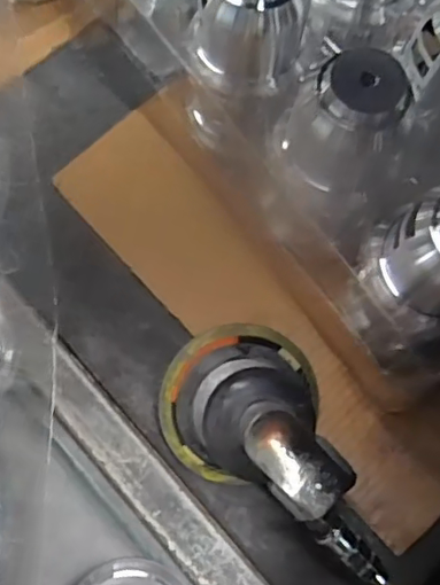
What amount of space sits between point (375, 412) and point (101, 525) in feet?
0.739

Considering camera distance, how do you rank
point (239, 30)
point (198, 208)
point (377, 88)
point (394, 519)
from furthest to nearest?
point (198, 208) → point (394, 519) → point (239, 30) → point (377, 88)

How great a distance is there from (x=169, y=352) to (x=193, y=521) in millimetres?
131

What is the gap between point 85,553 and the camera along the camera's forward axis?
45.9 cm

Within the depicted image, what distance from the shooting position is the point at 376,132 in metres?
0.414

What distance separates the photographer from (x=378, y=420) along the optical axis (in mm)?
515

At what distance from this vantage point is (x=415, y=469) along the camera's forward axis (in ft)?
1.660

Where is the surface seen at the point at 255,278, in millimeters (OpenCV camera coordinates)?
(29, -12, 548)

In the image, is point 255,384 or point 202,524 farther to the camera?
point 202,524

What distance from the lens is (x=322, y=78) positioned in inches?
17.02

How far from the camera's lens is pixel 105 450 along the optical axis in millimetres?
477

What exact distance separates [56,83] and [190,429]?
33.8 centimetres

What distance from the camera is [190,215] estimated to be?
22.14 inches

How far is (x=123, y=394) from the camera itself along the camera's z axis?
0.514m

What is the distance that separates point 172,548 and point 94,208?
279 millimetres

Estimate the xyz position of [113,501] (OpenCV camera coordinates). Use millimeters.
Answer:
(-79, 154, 474)

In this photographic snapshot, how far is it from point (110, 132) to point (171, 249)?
4.59 inches

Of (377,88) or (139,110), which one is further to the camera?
(139,110)

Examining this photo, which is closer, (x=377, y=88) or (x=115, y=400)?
(x=377, y=88)

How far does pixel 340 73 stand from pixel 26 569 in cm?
38.9

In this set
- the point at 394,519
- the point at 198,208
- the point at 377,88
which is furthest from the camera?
the point at 198,208

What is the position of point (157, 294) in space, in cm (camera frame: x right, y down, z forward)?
(-5.1, 0.2, 53.8)

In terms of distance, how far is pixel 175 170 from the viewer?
569 millimetres
